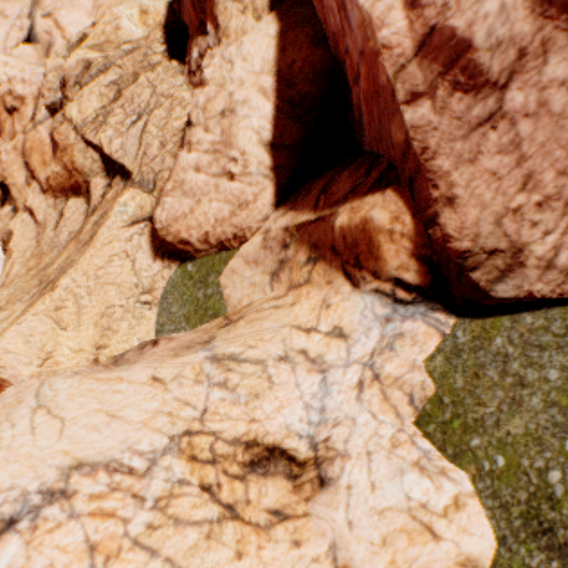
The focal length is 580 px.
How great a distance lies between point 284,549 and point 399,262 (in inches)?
93.9

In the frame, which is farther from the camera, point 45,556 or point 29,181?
point 29,181

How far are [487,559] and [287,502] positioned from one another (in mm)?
1372

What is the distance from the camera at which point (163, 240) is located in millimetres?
6554

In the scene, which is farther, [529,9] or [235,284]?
[235,284]

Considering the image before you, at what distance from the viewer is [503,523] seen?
3.70 metres

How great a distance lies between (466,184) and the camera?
4404mm

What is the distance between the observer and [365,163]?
5.42m

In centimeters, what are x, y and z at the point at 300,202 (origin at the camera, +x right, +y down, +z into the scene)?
(13, -76, 590)

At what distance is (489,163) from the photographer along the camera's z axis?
4.33 meters

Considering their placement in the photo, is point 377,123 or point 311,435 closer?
point 311,435

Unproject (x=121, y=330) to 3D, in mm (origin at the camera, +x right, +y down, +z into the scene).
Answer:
(-1899, 563, 6518)

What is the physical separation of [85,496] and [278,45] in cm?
504

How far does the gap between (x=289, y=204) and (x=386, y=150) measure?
4.25 ft

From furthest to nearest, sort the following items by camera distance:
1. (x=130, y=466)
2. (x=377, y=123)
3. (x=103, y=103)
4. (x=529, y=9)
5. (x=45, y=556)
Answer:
1. (x=103, y=103)
2. (x=377, y=123)
3. (x=529, y=9)
4. (x=130, y=466)
5. (x=45, y=556)

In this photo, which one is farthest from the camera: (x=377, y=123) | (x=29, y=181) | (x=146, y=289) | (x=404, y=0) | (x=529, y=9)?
(x=29, y=181)

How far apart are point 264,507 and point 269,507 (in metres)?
0.05

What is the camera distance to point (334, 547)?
3.72 m

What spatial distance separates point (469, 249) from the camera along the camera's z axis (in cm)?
440

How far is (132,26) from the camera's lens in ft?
27.9

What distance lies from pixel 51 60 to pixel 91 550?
27.3 ft

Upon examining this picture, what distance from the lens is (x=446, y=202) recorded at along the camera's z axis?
4.45m

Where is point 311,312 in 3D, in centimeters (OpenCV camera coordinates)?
(21, 28, 502)
